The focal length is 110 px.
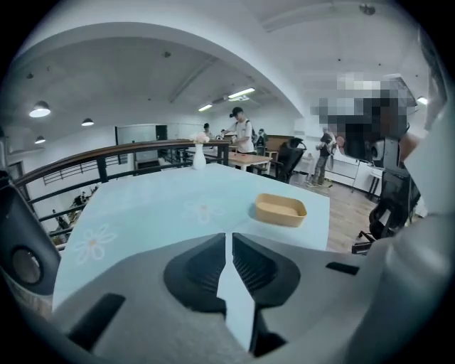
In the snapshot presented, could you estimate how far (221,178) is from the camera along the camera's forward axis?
65.6 cm

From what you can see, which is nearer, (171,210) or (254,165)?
(171,210)

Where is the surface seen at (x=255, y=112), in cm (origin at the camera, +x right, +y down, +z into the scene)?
(137.9, -330.4, 457.1)

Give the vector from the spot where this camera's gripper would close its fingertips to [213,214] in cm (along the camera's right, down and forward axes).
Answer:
(-5.1, 5.4, 22.9)

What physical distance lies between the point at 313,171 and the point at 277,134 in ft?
6.806

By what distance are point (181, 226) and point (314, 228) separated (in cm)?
40.1

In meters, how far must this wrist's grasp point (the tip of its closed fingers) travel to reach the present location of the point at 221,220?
0.214

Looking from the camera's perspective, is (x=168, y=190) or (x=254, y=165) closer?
(x=168, y=190)

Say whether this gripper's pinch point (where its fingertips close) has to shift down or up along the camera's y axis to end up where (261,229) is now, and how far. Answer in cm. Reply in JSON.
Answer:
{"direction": "down", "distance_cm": 8.3}

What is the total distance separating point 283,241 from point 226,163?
1.171 metres

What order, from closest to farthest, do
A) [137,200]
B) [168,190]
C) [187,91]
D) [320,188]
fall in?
[137,200] → [168,190] → [320,188] → [187,91]

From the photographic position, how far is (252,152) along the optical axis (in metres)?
2.244

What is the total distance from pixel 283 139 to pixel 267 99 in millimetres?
2045

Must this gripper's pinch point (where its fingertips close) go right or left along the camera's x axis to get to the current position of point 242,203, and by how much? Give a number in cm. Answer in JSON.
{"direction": "right", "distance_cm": 5.0}

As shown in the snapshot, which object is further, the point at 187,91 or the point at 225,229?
the point at 187,91

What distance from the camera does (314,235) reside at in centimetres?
24.0

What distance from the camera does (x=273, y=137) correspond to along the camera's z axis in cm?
423.0

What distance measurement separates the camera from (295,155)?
108.9 cm

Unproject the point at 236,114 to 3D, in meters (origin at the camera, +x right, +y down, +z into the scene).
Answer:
(0.186, -1.320, 1.906)

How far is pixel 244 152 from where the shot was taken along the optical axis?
7.343ft

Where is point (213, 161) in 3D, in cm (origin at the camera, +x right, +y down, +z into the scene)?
(-15.0, -23.1, 120.3)

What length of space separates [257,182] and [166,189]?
0.496 meters

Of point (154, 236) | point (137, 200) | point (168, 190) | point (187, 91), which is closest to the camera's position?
point (154, 236)

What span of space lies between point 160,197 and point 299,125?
179.08 inches

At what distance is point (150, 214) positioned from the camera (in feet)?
1.006

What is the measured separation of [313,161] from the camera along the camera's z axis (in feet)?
10.388

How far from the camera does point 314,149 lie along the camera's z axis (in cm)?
313.8
